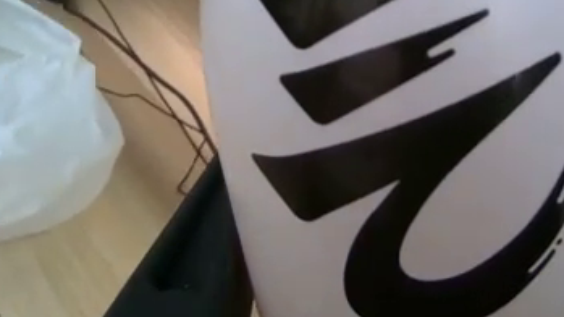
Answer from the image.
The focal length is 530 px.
**Question:** Range to the spot at (206, 215) in centimetres?
**Answer:** 10.1

**Question:** Range to the drink bottle located at (430, 104) in centimetres?
**Answer:** 6.1

**Question:** Range to the spot at (498, 104) in centimetres?
**Answer:** 6.0

**Question:** Range to the spot at (563, 65) in centimetres?
**Answer:** 5.8

**Question:** Range to the spot at (391, 314) in centimetres?
**Answer:** 7.5

